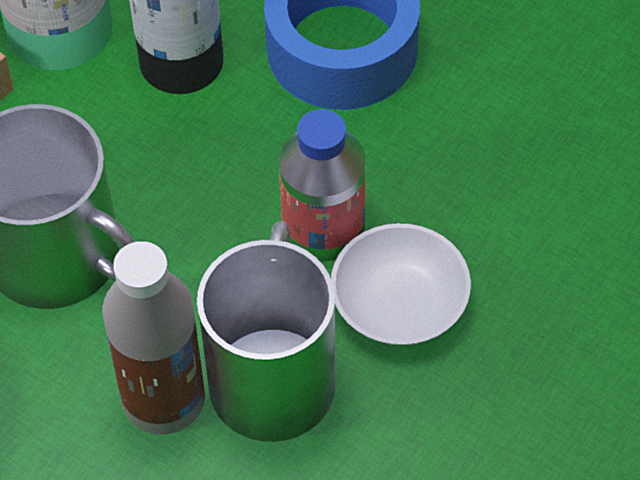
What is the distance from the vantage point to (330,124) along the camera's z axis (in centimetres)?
125.3

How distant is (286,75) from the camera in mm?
1392

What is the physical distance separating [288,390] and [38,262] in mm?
185

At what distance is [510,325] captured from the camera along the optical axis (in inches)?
51.43

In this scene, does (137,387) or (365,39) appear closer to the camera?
(137,387)

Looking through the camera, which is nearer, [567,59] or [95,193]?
[95,193]

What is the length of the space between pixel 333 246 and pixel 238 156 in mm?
108

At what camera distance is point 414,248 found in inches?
52.15

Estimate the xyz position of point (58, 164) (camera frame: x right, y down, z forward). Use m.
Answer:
(-0.173, -0.050, 1.328)

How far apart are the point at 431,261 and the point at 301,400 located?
0.15 meters

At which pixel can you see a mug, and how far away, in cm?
(45, 186), 135.1 cm

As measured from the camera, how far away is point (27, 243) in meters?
1.25

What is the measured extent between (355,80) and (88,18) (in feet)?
0.62

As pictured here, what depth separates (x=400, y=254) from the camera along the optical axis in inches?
52.22

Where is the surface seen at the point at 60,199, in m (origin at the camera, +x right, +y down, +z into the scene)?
(-0.176, -0.027, 1.357)

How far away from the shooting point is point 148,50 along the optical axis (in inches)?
54.12

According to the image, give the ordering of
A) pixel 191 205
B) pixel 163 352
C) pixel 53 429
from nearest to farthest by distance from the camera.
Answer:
pixel 163 352
pixel 53 429
pixel 191 205

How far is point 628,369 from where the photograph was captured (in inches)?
50.71
